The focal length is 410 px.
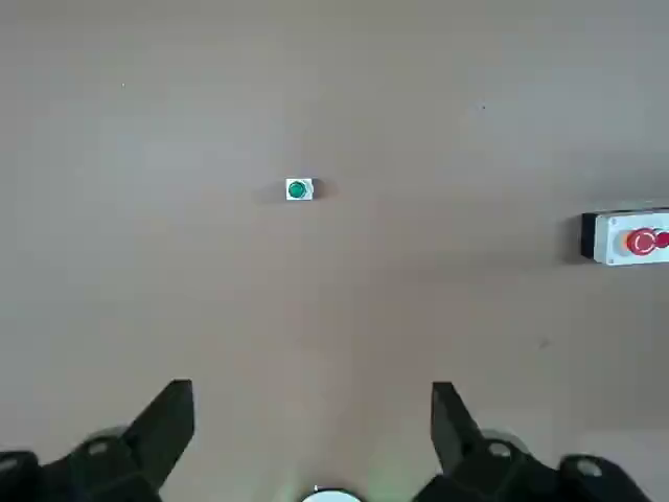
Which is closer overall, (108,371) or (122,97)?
(122,97)

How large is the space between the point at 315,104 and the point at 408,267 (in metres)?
0.285

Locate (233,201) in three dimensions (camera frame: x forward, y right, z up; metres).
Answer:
(0.624, -0.158, 0.085)

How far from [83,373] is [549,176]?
82.3 cm

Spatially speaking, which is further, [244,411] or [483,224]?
[244,411]

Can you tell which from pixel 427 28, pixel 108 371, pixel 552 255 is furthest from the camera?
pixel 108 371

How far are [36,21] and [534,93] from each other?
2.379ft

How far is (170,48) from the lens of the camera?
581 mm

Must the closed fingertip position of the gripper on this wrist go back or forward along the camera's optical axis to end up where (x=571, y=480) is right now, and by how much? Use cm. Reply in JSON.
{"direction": "back", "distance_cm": 6.9}

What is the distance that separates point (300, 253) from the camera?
640mm

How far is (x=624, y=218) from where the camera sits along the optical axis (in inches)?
22.09

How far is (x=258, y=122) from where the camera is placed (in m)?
0.601

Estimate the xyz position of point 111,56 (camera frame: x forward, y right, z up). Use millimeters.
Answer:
(584, -327, 290)

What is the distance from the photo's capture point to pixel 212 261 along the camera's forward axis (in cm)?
64.3

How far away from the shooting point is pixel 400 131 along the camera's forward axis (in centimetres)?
60.2

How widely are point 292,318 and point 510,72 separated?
0.496 m

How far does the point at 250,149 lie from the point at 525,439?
2.203 feet

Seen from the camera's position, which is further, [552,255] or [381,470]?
[381,470]

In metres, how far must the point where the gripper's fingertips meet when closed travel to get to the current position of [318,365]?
0.537

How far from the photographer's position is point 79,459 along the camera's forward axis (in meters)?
0.093

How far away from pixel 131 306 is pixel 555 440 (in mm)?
758

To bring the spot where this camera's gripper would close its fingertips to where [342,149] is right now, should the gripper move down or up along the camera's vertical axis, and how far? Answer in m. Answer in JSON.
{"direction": "up", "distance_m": 0.212}

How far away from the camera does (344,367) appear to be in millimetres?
677

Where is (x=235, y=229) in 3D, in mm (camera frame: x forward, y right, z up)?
(633, -157, 43)

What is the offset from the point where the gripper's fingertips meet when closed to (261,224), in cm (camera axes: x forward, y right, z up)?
(47.5, -10.7, 10.1)

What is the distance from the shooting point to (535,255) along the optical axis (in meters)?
0.638

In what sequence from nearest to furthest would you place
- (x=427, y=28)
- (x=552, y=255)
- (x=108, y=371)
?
(x=427, y=28)
(x=552, y=255)
(x=108, y=371)
